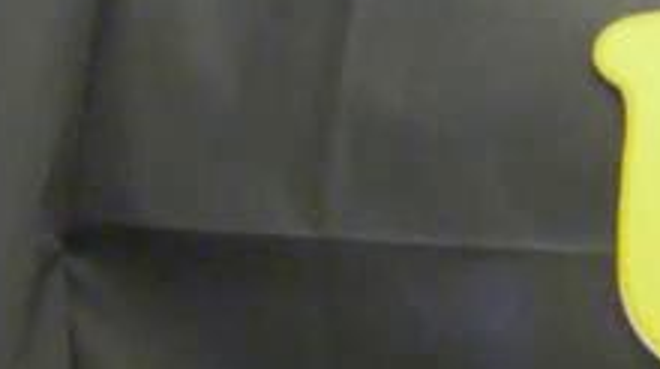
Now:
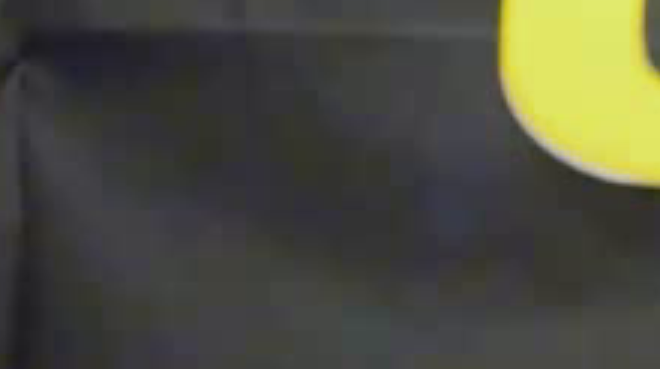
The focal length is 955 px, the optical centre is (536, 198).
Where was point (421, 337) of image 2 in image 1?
out of view
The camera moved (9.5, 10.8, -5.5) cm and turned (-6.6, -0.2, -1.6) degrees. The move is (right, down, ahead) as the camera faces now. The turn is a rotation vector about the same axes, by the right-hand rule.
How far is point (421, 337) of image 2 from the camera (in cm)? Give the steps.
Match in image 1: out of view, so can't triangulate
Estimated depth ≈ 80.7 cm
